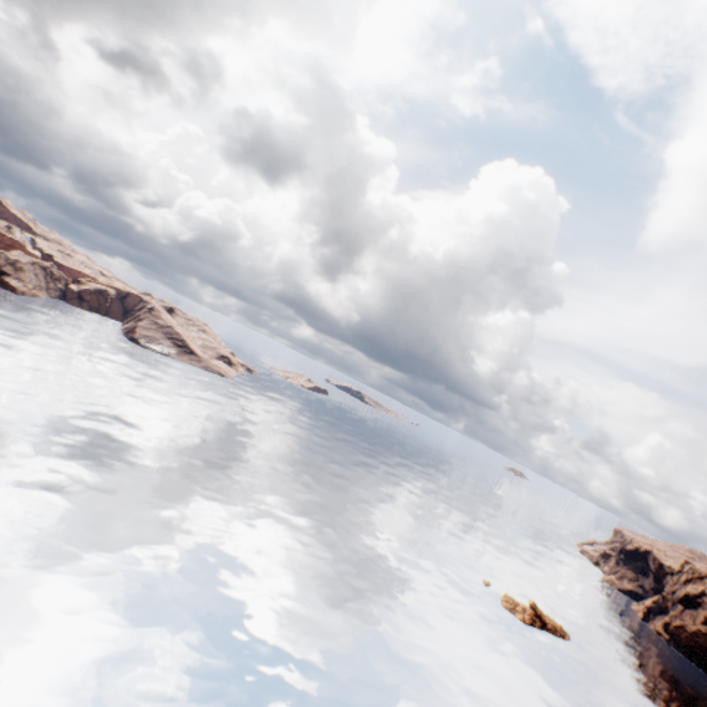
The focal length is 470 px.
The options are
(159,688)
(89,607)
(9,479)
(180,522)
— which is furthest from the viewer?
(180,522)

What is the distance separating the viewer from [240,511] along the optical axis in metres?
57.4

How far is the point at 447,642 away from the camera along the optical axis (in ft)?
159

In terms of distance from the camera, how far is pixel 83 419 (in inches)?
2507

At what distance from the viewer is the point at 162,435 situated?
71078 mm

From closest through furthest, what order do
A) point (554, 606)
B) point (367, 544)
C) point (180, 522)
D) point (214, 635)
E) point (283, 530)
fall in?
point (214, 635) → point (180, 522) → point (283, 530) → point (367, 544) → point (554, 606)

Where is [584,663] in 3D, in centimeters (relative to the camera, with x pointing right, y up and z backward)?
(3004, -4021, -5860)

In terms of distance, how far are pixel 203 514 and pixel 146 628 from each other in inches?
773

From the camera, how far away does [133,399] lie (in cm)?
8104

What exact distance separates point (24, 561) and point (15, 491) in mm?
9796

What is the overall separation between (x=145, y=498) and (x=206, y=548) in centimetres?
923

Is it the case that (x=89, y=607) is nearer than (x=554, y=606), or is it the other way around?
(x=89, y=607)

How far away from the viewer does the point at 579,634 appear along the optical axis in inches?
2685

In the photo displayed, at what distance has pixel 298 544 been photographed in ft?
183

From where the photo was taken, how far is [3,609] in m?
30.0

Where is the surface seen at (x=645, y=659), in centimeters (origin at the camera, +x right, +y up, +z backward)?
(4637, -4841, -7056)

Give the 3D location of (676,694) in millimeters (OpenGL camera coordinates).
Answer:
(45403, -47844, -62174)

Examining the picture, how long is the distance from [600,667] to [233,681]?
174 feet

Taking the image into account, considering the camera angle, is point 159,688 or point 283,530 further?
point 283,530

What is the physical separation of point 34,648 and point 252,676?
512 inches

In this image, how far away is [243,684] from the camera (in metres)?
31.9

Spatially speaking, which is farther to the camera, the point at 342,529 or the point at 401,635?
the point at 342,529

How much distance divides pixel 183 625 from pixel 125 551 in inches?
353
